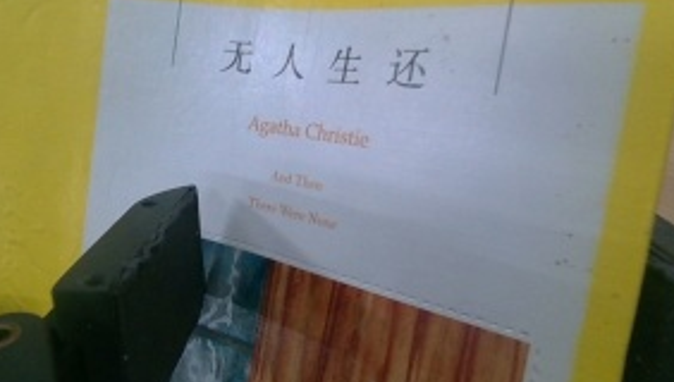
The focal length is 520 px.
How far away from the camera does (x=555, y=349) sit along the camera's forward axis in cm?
6.5

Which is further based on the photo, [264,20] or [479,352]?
[264,20]

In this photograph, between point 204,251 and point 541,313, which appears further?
point 204,251

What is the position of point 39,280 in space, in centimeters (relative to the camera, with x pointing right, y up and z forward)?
(-6.9, -2.1, 12.0)

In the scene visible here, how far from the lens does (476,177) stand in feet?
0.23

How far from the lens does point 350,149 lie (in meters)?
0.08

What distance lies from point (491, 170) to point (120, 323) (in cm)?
5.0

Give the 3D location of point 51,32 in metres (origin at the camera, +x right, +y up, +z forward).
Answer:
(-0.066, 0.037, 0.119)

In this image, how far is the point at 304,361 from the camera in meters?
0.09

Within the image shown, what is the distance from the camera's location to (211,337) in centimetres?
8.8

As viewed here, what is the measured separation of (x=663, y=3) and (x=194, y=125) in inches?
2.84

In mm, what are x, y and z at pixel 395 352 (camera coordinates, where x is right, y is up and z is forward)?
(9, -24, 78)

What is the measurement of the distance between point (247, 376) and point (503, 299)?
0.157ft

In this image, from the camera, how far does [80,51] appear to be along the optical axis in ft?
0.39

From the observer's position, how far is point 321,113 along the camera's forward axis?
3.56 inches

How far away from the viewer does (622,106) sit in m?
0.06

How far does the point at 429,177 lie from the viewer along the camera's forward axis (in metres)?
0.07

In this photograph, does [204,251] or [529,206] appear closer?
[529,206]

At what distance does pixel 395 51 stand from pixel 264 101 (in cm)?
3.0

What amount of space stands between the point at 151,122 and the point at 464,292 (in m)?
0.07
